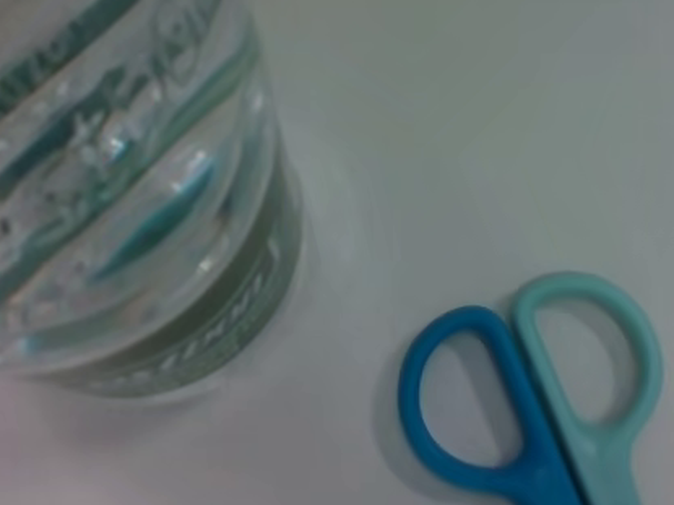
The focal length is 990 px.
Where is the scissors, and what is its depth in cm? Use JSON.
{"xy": [570, 473], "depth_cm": 19.6}
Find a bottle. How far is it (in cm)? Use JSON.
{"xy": [98, 224], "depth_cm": 10.3}
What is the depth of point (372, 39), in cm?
22.6
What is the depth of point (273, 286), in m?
0.167
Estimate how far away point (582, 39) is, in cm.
22.7
